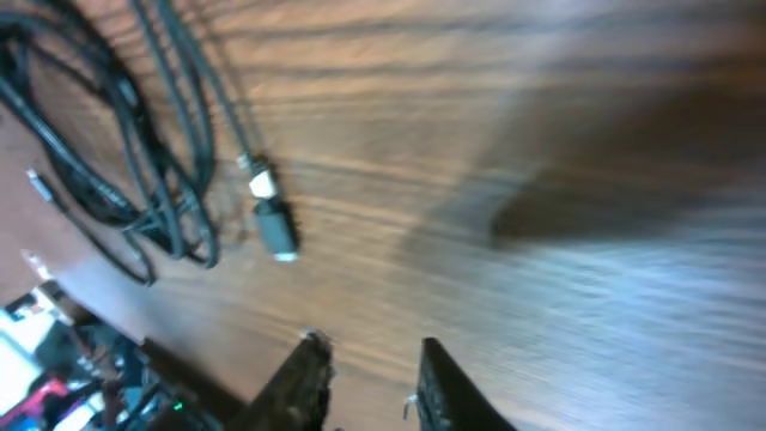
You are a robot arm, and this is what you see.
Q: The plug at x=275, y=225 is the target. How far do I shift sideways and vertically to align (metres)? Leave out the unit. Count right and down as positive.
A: -0.039, -0.007
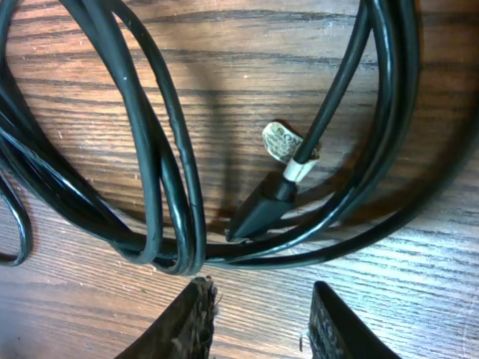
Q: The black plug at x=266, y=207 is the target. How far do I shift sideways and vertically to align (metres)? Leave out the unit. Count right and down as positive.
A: 0.000, -0.023
